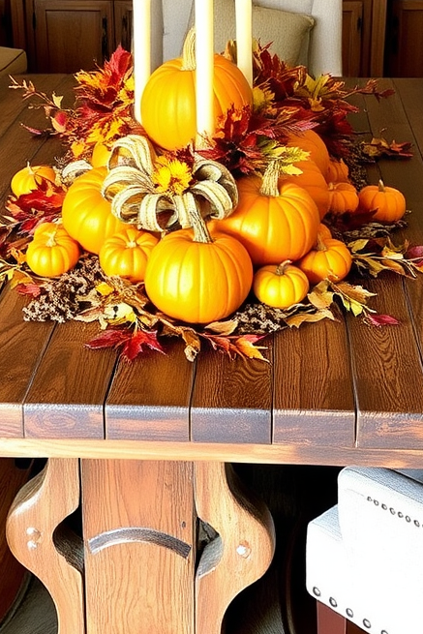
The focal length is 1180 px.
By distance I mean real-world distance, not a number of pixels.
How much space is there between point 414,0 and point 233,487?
374 cm

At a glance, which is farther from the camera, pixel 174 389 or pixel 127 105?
pixel 127 105

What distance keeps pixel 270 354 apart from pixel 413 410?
0.23 meters

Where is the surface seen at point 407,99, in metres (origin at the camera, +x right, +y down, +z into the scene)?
(0.49, -0.55, 2.95)

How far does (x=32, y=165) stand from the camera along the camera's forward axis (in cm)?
239

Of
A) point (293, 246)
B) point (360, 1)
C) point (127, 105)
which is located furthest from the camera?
point (360, 1)

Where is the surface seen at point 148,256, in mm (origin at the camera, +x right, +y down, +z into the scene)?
(-89, -86, 1662)

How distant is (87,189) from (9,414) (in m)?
0.46

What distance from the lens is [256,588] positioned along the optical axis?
82.1 inches

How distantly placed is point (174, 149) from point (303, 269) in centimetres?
30

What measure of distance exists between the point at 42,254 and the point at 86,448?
1.29 ft

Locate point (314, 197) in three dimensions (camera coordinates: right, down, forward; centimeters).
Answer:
(16, -19, 184)

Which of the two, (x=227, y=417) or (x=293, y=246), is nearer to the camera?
(x=227, y=417)

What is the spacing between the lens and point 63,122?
218 cm

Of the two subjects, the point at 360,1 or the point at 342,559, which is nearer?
the point at 342,559

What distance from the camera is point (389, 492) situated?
1583mm

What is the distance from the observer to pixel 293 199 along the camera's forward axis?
1693 millimetres

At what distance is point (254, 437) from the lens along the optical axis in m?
1.45

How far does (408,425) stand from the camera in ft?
4.71

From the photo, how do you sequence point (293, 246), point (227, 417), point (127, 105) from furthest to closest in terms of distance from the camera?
point (127, 105) > point (293, 246) > point (227, 417)

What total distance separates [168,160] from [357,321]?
35cm

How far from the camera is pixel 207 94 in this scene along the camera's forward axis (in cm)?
169

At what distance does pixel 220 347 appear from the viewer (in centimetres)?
157
